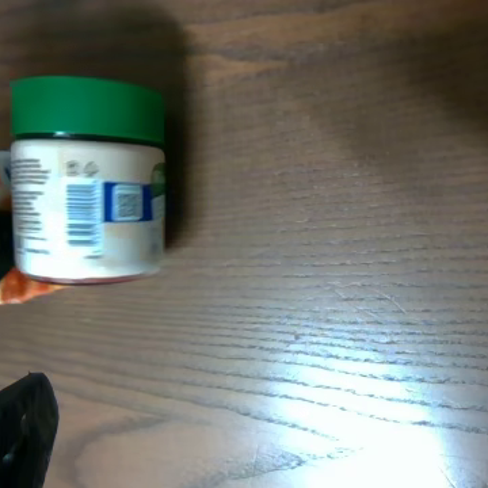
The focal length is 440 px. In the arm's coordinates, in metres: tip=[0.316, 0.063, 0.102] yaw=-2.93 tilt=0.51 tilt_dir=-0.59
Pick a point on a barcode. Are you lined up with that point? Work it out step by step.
Barcode: at (82, 191)
Spot straight below the gripper: (358, 302)
Offset right in the image ≈ -0.100 m
Offset up in the image ≈ 0.049 m
Image right, in the arm's axes = (cos(yaw), sin(yaw)) = (cos(-2.93), sin(-2.93)) = (-0.978, -0.210)
Image up, in the arm's axes = (-sin(yaw), cos(yaw)) = (0.210, -0.978)
Move = offset right × image right + offset up × image up = -0.100 × (-0.978, -0.210) + 0.049 × (0.210, -0.978) = (0.108, -0.027) m
Target = tip + move = (0.316, 0.063) + (0.108, -0.027) = (0.424, 0.036) m
Length of the move = √(0.108² + (-0.027)²) = 0.111 m
Lined up (within 0.02 m)? 0.111 ≥ 0.02, so no
